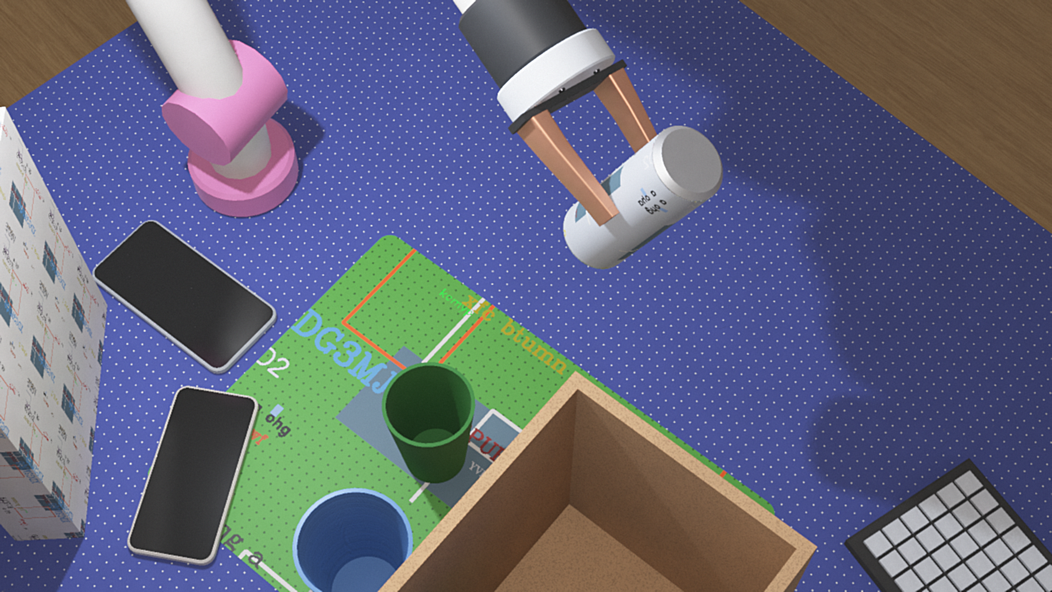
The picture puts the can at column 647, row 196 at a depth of 94 cm.
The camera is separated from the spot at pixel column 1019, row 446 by 122 cm.
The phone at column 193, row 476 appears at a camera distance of 119 cm.
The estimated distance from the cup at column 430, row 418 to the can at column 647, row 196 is 35 cm.
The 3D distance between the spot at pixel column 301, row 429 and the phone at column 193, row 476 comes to 10 cm.
